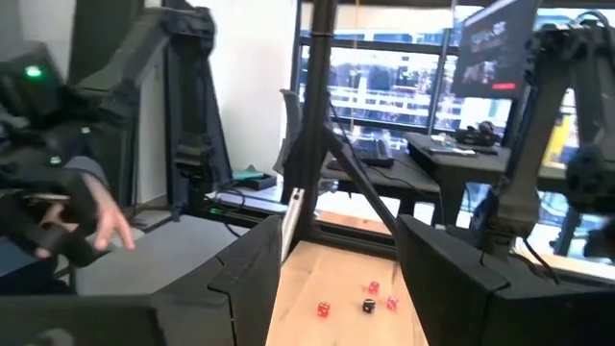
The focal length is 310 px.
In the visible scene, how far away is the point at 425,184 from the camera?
0.936m

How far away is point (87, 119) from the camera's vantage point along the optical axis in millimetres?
410

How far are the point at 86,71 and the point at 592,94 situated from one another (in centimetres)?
284.2

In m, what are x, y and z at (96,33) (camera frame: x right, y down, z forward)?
(-1.565, -1.001, 2.208)

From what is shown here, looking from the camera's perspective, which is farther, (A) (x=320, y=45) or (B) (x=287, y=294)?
(A) (x=320, y=45)

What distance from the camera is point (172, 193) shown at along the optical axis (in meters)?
2.709

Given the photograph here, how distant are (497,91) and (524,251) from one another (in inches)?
23.58

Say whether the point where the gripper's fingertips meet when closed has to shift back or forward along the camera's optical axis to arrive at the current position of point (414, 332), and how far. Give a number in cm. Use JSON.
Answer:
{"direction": "forward", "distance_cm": 30.0}

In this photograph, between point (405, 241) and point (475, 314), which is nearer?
point (475, 314)

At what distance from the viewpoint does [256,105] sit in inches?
131.98

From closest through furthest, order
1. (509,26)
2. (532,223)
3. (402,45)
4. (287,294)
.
1. (287,294)
2. (532,223)
3. (509,26)
4. (402,45)

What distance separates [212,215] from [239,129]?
2.846 metres

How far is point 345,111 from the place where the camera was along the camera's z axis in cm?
336.5

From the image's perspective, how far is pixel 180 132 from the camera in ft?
2.129

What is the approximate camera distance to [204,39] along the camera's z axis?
22.62 inches

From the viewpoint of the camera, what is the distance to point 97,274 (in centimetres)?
172.5

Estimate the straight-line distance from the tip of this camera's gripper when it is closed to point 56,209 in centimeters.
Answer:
36.9

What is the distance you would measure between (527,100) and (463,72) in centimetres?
87.5

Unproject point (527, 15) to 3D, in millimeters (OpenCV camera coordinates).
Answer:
(598, -440, 863)

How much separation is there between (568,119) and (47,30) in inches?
132.58

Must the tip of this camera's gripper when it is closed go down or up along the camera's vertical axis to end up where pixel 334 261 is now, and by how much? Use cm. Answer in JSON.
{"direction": "down", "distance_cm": 14.4}

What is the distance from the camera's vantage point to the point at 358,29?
122.71 inches

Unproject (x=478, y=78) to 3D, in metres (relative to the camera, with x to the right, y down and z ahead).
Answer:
(0.593, -0.341, 1.118)

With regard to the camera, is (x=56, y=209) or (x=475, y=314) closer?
(x=475, y=314)

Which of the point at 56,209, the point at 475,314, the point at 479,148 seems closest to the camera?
the point at 475,314

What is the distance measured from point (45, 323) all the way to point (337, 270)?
0.531 m

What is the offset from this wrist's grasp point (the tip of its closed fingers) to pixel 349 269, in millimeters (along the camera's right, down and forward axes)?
(51, 152, 437)
